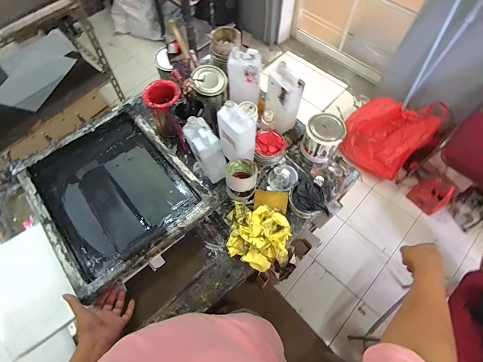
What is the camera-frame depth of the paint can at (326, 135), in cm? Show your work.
Opposite edges: (333, 114), (309, 161)
Physical size across the view: about 14.9 cm
Apparent size = sqrt((333 - 309)^2 + (161 - 114)^2) = 53 px
Focal length: about 270 px
Distance = focal length * physical size / apparent size = 270 * 14.9 / 53 = 75.9 cm
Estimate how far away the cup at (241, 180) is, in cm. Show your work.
Opposite edges: (244, 158), (238, 201)
Physical size across the view: about 12.3 cm
Apparent size = sqrt((244 - 238)^2 + (201 - 158)^2) = 43 px
Distance = focal length * physical size / apparent size = 270 * 12.3 / 43 = 77.2 cm
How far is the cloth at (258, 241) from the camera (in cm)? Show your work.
Opposite edges: (262, 205), (262, 272)
Physical size across the view: about 18.0 cm
Apparent size = 272 - 205 = 67 px
Distance = focal length * physical size / apparent size = 270 * 18.0 / 67 = 72.5 cm
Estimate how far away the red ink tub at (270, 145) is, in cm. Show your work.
Opposite edges: (268, 129), (268, 165)
Physical size across the view: about 11.2 cm
Apparent size = 165 - 129 = 36 px
Distance = focal length * physical size / apparent size = 270 * 11.2 / 36 = 84.0 cm
